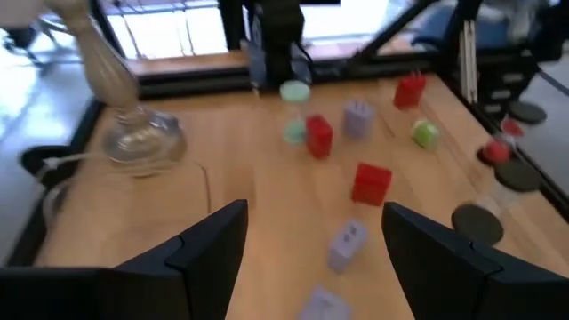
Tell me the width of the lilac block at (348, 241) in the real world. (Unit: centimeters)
2.7 cm.
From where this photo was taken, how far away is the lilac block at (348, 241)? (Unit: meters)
0.328 m.
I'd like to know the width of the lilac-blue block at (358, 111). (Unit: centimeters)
4.4 cm.
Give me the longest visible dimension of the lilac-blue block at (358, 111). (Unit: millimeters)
62 mm.
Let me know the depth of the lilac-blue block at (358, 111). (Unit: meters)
0.473 m.
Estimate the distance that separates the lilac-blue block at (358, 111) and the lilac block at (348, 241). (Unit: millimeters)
231 mm.
